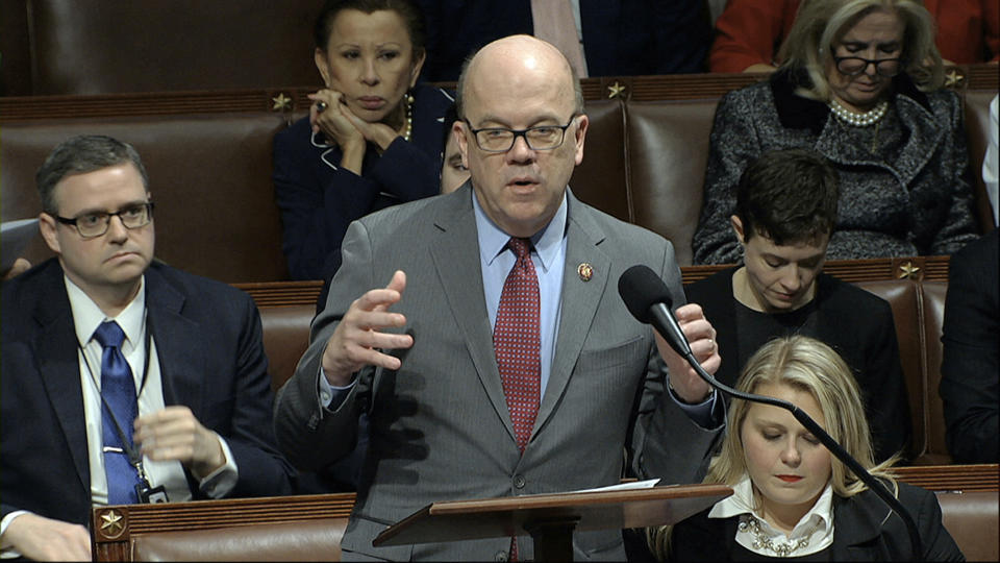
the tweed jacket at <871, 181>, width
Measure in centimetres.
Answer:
around 47.7 cm
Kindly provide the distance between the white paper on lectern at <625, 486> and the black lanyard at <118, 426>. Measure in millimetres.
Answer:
around 983 mm
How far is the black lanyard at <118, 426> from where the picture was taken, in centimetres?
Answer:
around 327.1 cm
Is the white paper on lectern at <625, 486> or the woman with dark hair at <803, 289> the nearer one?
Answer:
the white paper on lectern
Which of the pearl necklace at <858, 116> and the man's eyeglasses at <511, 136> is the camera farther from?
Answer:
the pearl necklace
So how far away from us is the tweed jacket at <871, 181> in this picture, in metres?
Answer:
around 3.997 m
